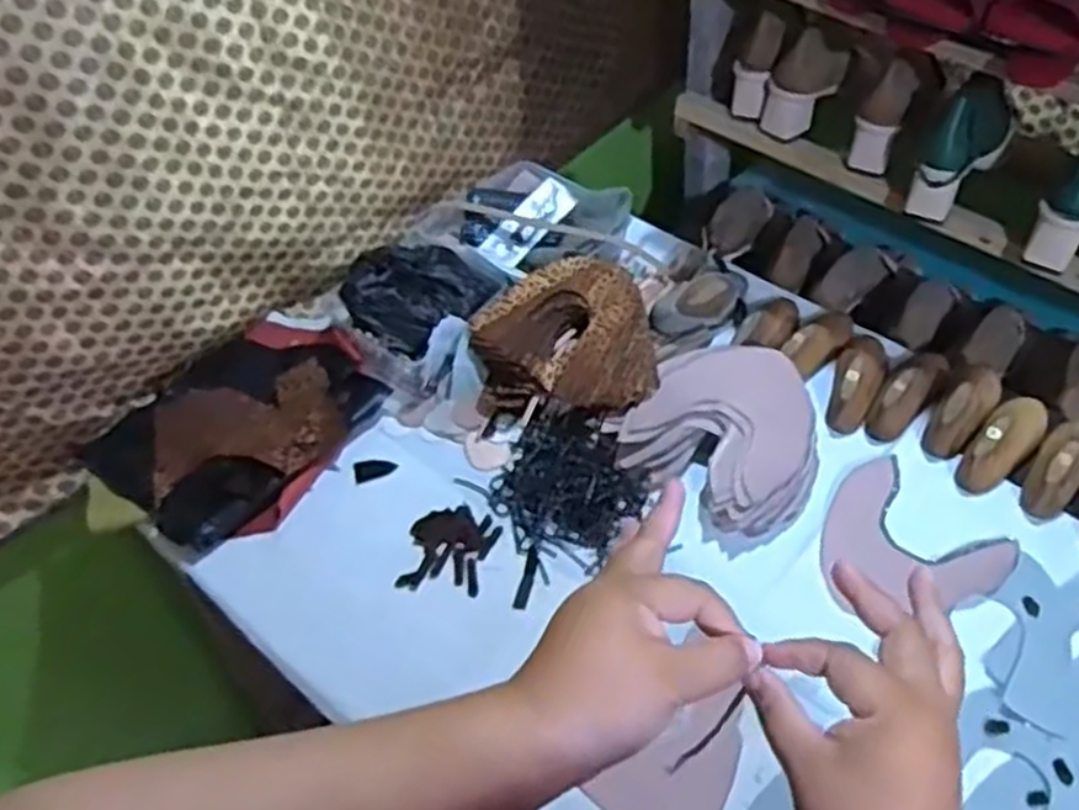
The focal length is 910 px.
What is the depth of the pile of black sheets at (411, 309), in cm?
100.8
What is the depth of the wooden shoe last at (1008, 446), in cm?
91.4
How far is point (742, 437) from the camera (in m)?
0.893
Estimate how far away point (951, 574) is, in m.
0.857
